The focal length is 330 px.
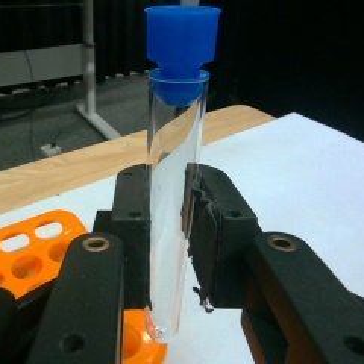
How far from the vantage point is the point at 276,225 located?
0.32 m

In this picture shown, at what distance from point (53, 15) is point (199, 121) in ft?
6.74

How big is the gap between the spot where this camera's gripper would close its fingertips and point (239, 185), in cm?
25.9

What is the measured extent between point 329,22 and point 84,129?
46.36 inches

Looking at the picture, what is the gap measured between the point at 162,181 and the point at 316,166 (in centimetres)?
38.2

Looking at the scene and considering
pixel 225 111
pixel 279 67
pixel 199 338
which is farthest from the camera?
pixel 279 67

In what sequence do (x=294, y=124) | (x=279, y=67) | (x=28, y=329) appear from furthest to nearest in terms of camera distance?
(x=279, y=67), (x=294, y=124), (x=28, y=329)

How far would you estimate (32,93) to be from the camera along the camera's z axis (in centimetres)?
198.3

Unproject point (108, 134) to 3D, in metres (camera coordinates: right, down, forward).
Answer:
(-0.372, -0.240, 1.625)

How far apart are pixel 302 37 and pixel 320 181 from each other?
0.86m

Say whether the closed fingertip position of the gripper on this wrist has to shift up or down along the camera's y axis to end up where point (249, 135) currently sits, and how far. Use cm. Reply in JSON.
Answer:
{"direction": "up", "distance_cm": 7.1}

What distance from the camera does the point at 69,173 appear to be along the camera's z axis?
37.1cm

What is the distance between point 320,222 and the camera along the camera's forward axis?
33.4 cm

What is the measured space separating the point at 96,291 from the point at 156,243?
29 mm

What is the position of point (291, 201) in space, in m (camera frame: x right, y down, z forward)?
(0.111, 0.020, 0.356)

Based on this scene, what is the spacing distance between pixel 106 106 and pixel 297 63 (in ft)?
3.85

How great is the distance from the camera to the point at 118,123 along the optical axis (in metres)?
1.81

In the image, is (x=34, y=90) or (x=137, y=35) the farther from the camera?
(x=137, y=35)

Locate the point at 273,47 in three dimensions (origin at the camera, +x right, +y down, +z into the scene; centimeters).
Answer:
(31.8, -47.4, 121.2)

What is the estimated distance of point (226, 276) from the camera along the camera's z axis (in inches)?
3.17

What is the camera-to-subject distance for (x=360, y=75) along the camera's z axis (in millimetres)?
936

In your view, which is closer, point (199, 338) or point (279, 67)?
point (199, 338)

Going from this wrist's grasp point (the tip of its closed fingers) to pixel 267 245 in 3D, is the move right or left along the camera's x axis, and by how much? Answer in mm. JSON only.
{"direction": "right", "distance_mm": 24}

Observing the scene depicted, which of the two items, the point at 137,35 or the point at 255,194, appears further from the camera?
the point at 137,35

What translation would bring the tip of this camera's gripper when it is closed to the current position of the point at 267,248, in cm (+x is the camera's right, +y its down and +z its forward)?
(2.4, 0.6, -4.1)

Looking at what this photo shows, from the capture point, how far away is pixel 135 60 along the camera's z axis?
93.03 inches

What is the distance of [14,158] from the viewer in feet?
4.63
